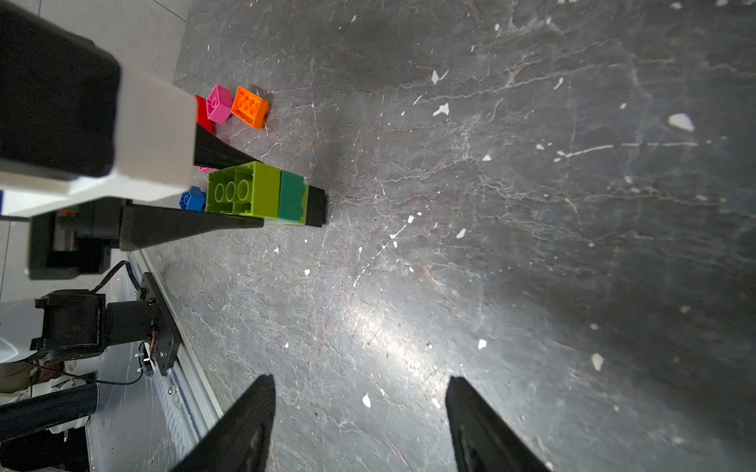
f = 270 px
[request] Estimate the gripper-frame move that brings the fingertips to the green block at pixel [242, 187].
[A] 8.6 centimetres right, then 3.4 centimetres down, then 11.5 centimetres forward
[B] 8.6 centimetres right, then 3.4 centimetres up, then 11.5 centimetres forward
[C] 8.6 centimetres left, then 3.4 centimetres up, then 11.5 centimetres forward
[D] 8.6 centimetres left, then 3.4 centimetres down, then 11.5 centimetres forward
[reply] C
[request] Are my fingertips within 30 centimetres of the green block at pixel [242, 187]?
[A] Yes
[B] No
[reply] A
